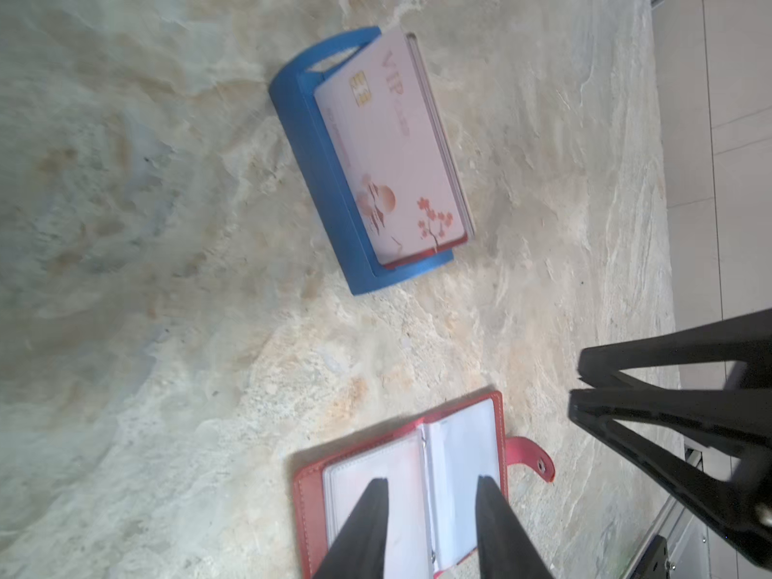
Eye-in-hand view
Q: How far are the fingers' ends from the small blue stand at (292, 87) in inches? Answer in JSON.
A: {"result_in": 6.7}
